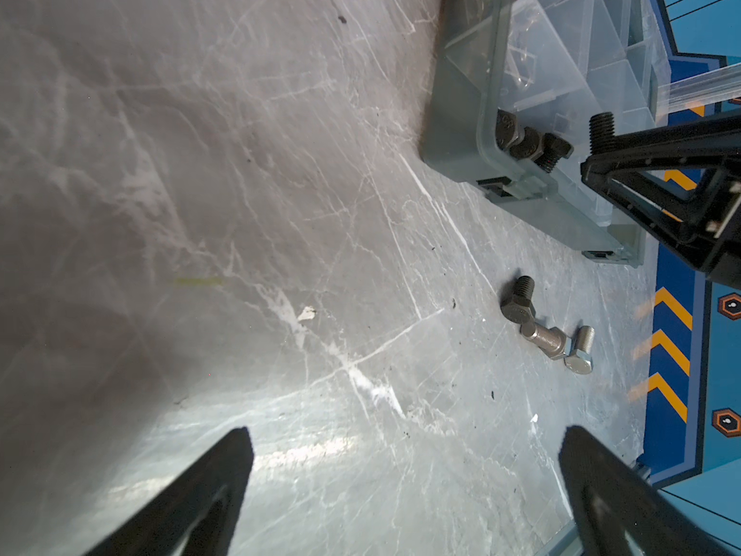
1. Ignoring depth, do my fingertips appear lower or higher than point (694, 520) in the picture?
Higher.
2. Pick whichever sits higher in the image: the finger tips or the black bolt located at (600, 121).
The black bolt located at (600, 121).
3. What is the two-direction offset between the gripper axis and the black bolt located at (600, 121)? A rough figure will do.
Right 12cm / up 7cm.
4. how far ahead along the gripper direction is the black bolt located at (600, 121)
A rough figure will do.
About 15cm.
